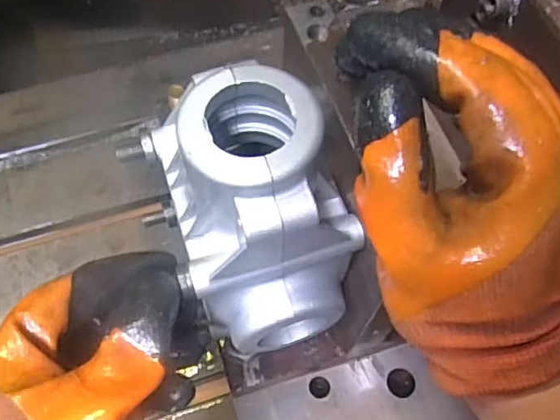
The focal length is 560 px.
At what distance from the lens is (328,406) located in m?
0.384

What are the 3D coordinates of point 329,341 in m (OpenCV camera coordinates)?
(0.033, 0.089, 0.380)

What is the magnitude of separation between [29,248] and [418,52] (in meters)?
0.487

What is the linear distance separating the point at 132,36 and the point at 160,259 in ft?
3.356

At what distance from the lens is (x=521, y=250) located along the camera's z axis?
0.187 meters

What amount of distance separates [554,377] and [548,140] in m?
0.092

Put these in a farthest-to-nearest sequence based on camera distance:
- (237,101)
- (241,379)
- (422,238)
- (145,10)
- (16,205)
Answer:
1. (145,10)
2. (16,205)
3. (241,379)
4. (237,101)
5. (422,238)

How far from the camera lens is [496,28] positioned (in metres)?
0.407

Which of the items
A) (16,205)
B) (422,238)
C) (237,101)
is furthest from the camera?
(16,205)

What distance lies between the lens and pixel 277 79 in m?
0.243

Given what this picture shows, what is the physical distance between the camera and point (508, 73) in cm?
18.7

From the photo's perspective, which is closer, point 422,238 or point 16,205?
point 422,238

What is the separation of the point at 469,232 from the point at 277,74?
0.107 meters

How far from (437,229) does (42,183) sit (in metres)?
0.506

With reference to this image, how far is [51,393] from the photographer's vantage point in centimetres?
20.7

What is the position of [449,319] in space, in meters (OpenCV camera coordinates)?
(0.061, 0.039, 0.203)

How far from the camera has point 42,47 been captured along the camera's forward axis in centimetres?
110.2

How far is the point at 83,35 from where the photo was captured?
3.680 feet

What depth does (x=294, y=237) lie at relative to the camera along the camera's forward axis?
0.243 m

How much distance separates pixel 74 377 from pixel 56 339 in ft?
0.076

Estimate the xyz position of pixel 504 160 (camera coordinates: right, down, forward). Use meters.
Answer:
(0.073, -0.016, 0.185)

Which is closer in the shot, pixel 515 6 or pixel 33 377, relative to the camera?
pixel 33 377

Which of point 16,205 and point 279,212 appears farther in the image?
point 16,205
